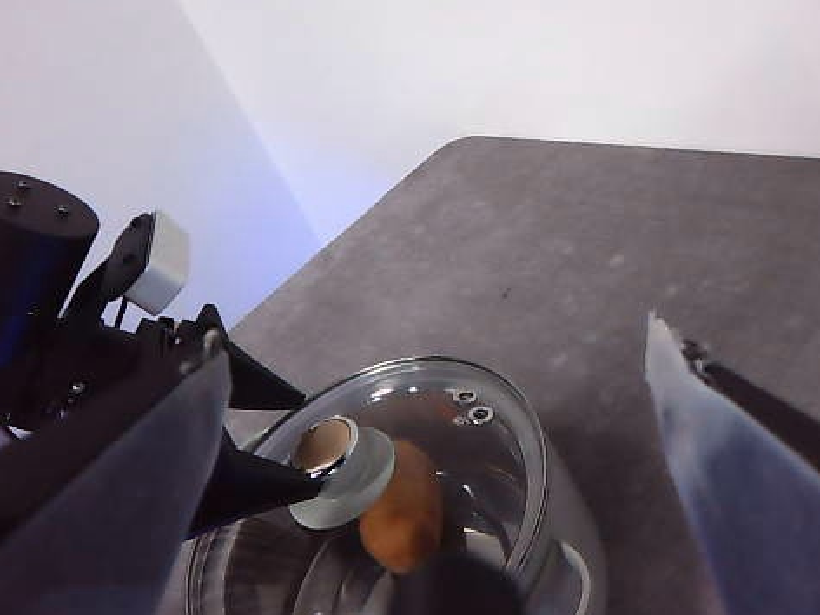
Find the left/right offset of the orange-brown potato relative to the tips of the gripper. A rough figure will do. Left by 3cm
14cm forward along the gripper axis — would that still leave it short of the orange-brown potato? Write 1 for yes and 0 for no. 1
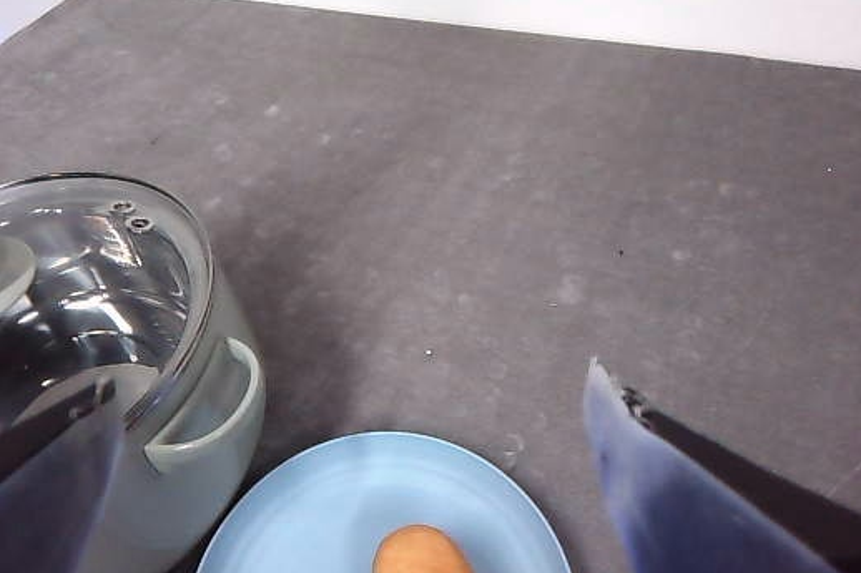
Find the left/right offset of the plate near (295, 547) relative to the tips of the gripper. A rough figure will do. Left by 3cm
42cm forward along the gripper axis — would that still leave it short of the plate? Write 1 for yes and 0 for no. 0
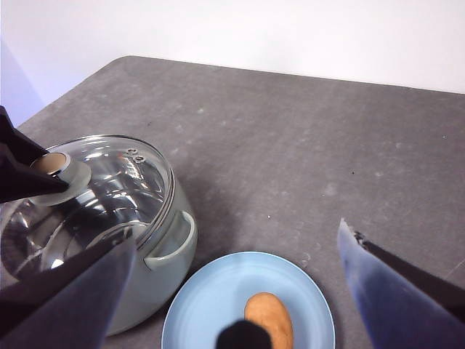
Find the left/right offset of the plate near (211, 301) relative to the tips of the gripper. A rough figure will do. Left by 4cm
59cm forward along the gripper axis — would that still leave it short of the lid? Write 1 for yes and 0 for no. 0
